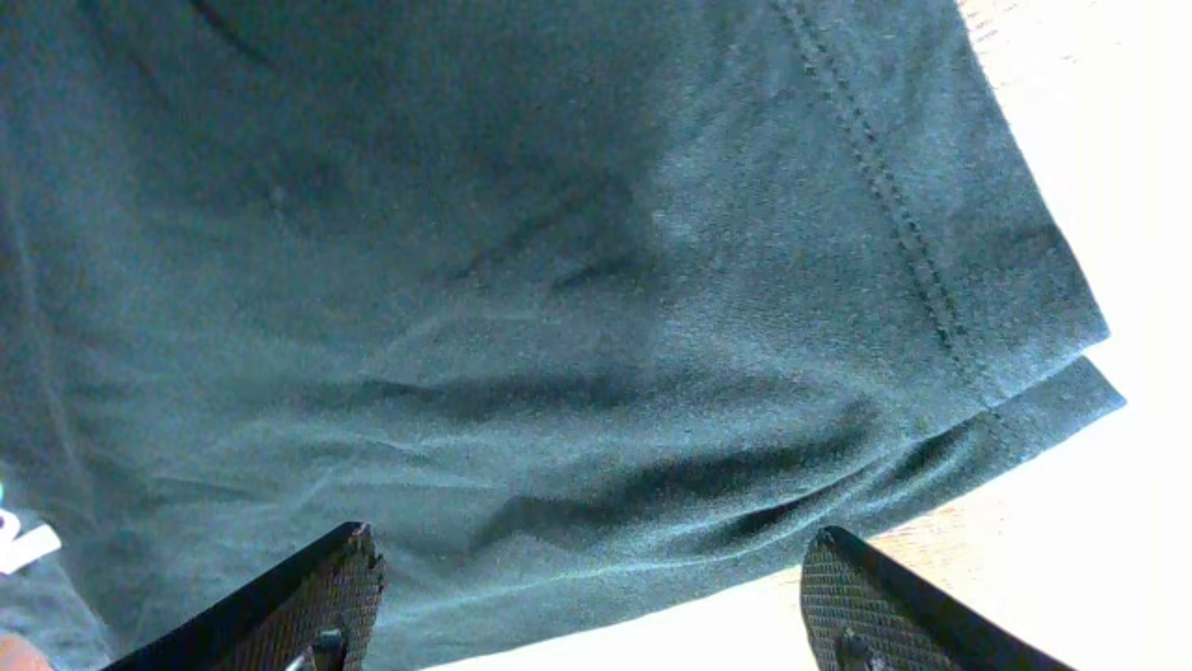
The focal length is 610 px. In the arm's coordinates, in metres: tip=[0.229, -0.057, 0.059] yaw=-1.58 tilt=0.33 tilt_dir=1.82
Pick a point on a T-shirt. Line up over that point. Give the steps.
T-shirt: pixel (578, 287)
Spot straight below the gripper: (679, 345)
Gap right in the picture: about -0.026 m
Gap up in the picture: about 0.012 m
Picture right, in the arm's axes = (cos(yaw), sin(yaw)) = (cos(-1.58), sin(-1.58)) = (-0.009, -1.000)
Picture up, in the arm's axes = (-sin(yaw), cos(yaw)) = (1.000, -0.009)
Move = gap right * picture right + gap up * picture up = -0.026 * (-0.009, -1.000) + 0.012 * (1.000, -0.009) = (0.012, 0.026) m
Goal = tip + move = (0.229, -0.057) + (0.012, 0.026) = (0.241, -0.031) m
Distance to move = sqrt(0.012^2 + 0.026^2) = 0.029 m
Lined up before the move (within 0.02 m)? 0.029 >= 0.02, so no
